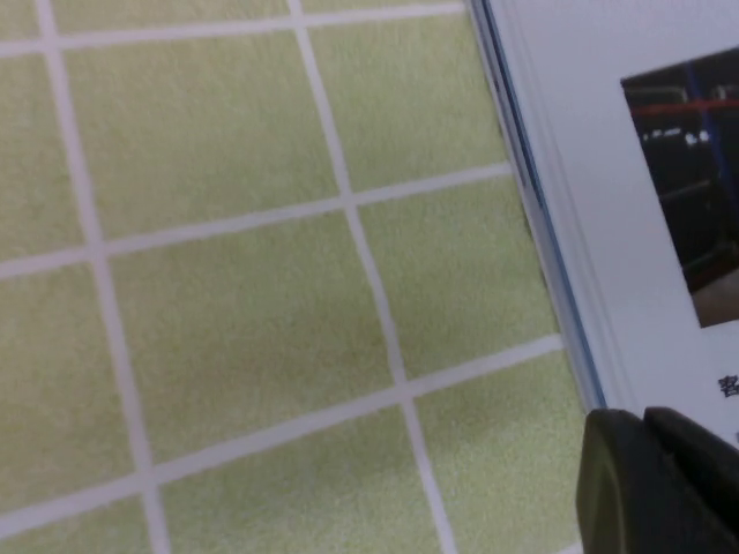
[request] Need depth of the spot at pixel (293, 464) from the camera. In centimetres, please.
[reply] I'd estimate 14.7 cm.
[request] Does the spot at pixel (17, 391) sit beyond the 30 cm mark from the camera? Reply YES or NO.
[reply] NO.
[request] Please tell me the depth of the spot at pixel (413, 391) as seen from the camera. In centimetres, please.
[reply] Its depth is about 16.1 cm.
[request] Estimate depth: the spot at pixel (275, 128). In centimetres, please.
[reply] Roughly 16.7 cm from the viewpoint.
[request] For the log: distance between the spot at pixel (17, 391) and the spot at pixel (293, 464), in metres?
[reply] approx 0.056 m
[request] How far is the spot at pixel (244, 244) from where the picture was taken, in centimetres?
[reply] Roughly 15.7 cm.
